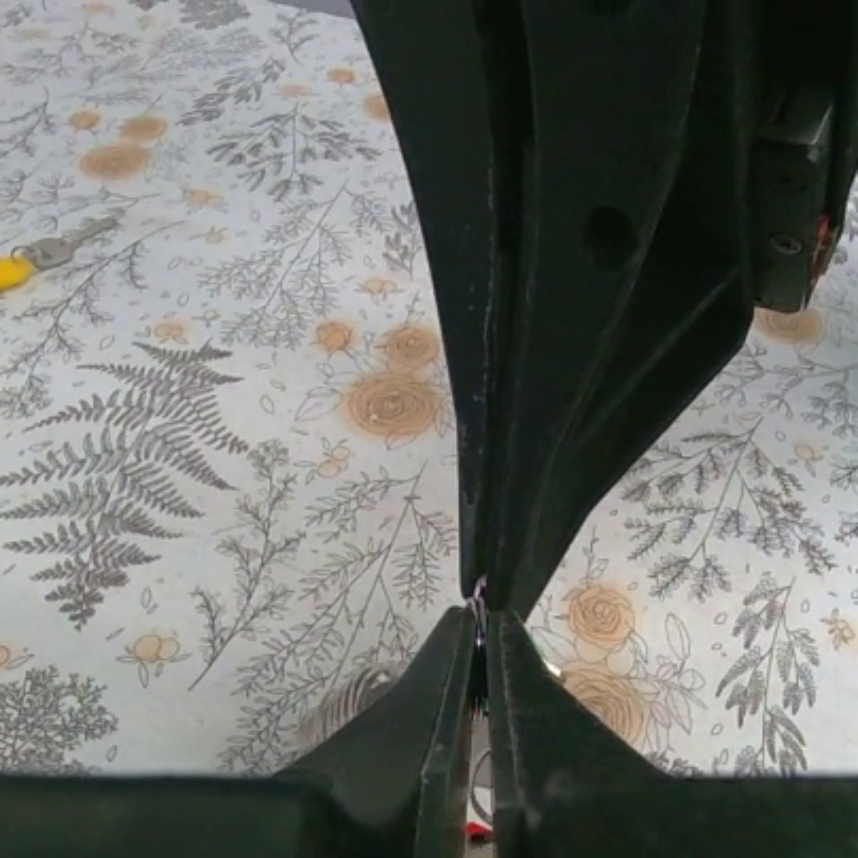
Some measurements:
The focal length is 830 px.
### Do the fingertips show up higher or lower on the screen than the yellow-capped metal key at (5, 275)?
The fingertips are lower in the picture.

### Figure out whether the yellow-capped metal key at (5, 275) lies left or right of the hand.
Left, judging by the image.

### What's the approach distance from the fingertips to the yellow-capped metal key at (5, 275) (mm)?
It's 280mm.

